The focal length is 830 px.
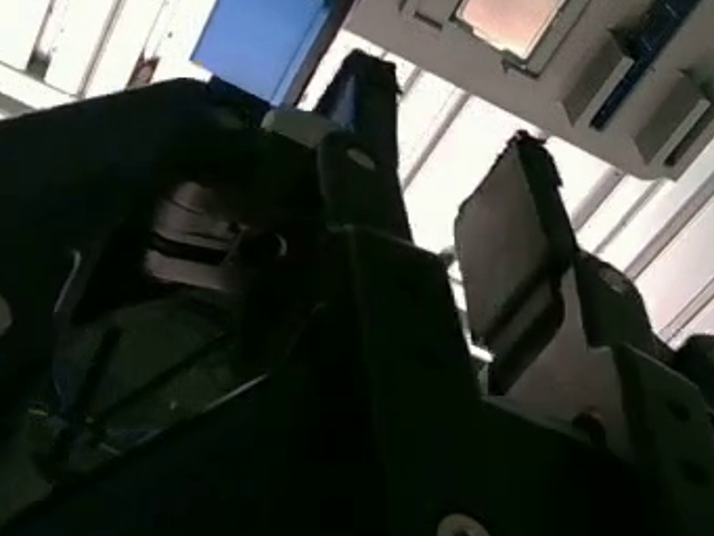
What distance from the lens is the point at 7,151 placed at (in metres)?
0.09

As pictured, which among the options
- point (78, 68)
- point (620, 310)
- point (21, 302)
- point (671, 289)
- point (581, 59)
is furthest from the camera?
point (671, 289)

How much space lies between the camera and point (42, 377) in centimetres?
7.2

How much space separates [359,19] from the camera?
317mm

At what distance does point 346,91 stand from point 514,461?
0.261ft

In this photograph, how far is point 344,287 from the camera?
0.09 m

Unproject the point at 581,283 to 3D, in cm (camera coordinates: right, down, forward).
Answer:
(3.2, 0.2, 11.8)

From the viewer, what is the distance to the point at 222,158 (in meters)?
0.11

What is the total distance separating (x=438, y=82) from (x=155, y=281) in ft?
0.85

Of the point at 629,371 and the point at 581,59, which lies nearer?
the point at 629,371

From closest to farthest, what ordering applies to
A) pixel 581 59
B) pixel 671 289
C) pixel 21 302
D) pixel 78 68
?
pixel 21 302, pixel 581 59, pixel 78 68, pixel 671 289

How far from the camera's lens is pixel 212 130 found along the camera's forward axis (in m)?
0.11

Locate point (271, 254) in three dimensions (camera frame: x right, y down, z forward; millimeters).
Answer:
(-11, -2, 110)

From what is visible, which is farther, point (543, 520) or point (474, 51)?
point (474, 51)

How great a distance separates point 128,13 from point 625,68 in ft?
0.65

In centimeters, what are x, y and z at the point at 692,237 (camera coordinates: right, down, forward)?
(15.6, -1.4, 38.1)

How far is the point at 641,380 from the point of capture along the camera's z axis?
0.10 meters

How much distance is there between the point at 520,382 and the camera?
0.12m

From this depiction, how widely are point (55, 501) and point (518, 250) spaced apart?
0.09 meters

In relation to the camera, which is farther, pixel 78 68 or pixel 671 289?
pixel 671 289

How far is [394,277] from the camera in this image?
9.0 cm

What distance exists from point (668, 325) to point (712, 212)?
70mm
